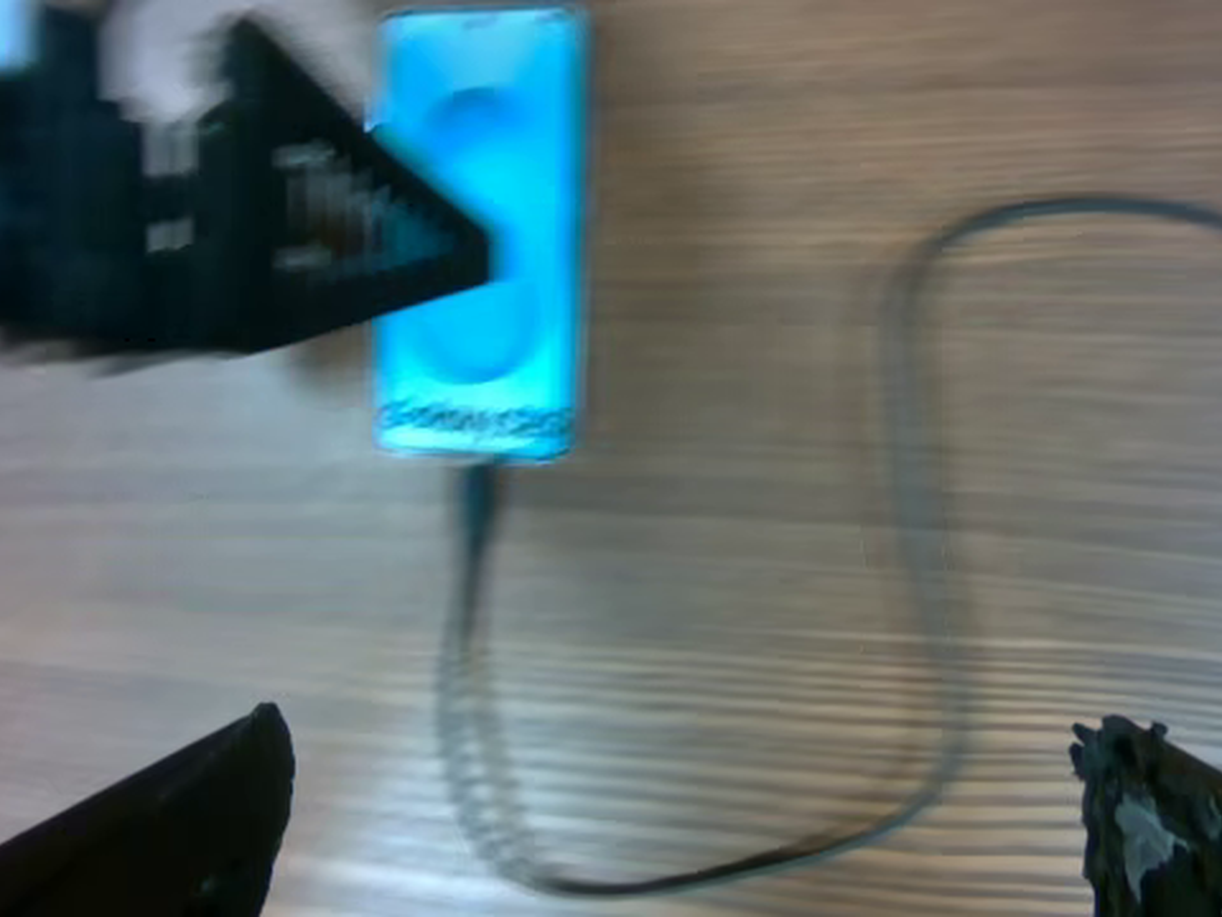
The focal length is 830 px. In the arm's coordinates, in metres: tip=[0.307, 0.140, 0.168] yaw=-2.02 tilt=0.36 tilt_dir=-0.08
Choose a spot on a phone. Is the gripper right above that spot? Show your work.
Phone: pixel (479, 100)
Where the gripper would land: (768, 513)
Offset right in the picture ≈ -0.093 m
Offset up in the picture ≈ 0.133 m
Picture right, in the arm's axes = (cos(yaw), sin(yaw)) = (cos(-2.02), sin(-2.02)) = (-0.434, -0.901)
Picture up, in the arm's axes = (-sin(yaw), cos(yaw)) = (0.901, -0.434)
Move = offset right * picture right + offset up * picture up = -0.093 * (-0.434, -0.901) + 0.133 * (0.901, -0.434) = (0.160, 0.026) m
Target = tip + move = (0.307, 0.140) + (0.160, 0.026) = (0.467, 0.166) m
Length of the move = sqrt(0.160^2 + 0.026^2) = 0.162 m
Lined up (within 0.02 m)? 0.162 >= 0.02, so no
